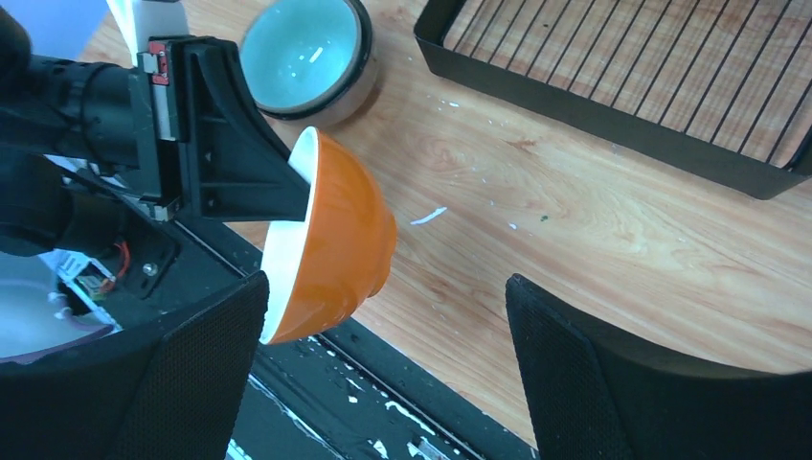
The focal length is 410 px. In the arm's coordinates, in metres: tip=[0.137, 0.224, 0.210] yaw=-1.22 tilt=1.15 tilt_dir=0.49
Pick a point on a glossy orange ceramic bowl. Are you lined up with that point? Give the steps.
Glossy orange ceramic bowl: pixel (328, 253)
Spot straight below the gripper: (471, 311)
Offset right in the picture ≈ -0.035 m
Offset up in the picture ≈ 0.017 m
Picture right, in the arm's axes = (cos(yaw), sin(yaw)) = (cos(-1.22), sin(-1.22)) = (0.344, -0.939)
Picture up, in the arm's axes = (-sin(yaw), cos(yaw)) = (0.939, 0.344)
Move = offset right × picture right + offset up × picture up = -0.035 × (0.344, -0.939) + 0.017 × (0.939, 0.344) = (0.004, 0.039) m
Target = tip + move = (0.137, 0.224) + (0.004, 0.039) = (0.141, 0.263) m
Length of the move = √(0.004² + 0.039²) = 0.039 m
Lined up (within 0.02 m)? 0.039 ≥ 0.02, so no
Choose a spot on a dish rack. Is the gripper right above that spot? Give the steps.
Dish rack: pixel (672, 76)
Spot straight below the gripper: (471, 311)
Offset right in the picture ≈ 0.169 m
Offset up in the picture ≈ 0.181 m
Picture right, in the arm's axes = (cos(yaw), sin(yaw)) = (cos(-1.22), sin(-1.22)) = (0.344, -0.939)
Picture up, in the arm's axes = (-sin(yaw), cos(yaw)) = (0.939, 0.344)
Move = offset right × picture right + offset up × picture up = 0.169 × (0.344, -0.939) + 0.181 × (0.939, 0.344) = (0.228, -0.096) m
Target = tip + move = (0.137, 0.224) + (0.228, -0.096) = (0.365, 0.128) m
Length of the move = √(0.228² + (-0.096)²) = 0.247 m
Lined up (within 0.02 m)? 0.247 ≥ 0.02, so no
